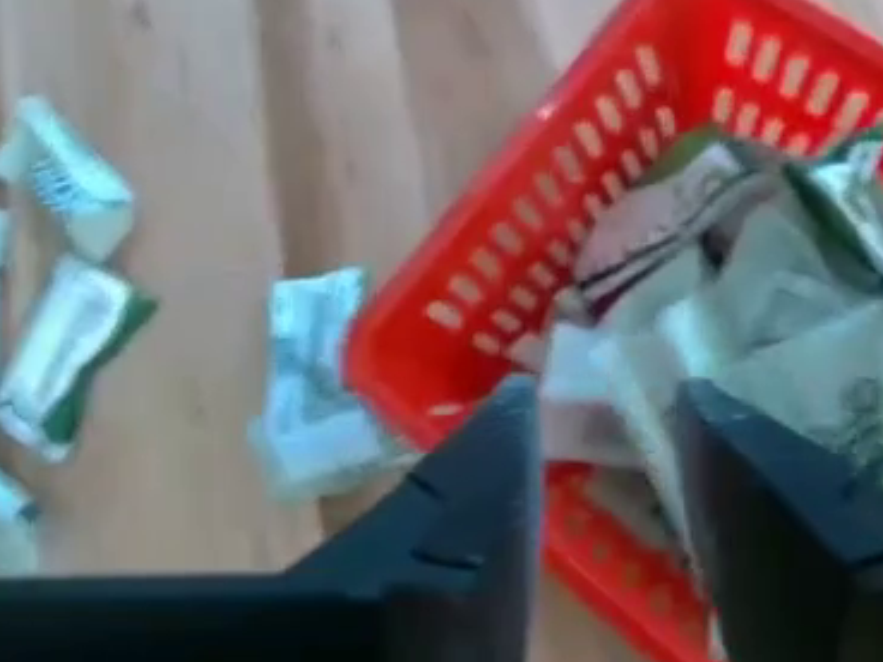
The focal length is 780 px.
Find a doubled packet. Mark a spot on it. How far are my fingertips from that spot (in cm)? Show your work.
Where the fingertips would meet: at (617, 407), depth ≈ 10.9 cm
Doubled packet: at (89, 315), depth ≈ 21.8 cm
Ahead = object depth - fingertip depth = 21.8 - 10.9 = 10.9 cm
Right of the fingertips ≈ -13.8 cm
Down from the fingertips ≈ -0.7 cm
Total distance = √(ahead² + right² + down²) = √(10.9² + (-13.8)² + (-0.7)²) = 17.6 cm
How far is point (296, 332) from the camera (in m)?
0.209
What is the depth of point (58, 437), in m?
0.216
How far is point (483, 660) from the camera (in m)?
0.061
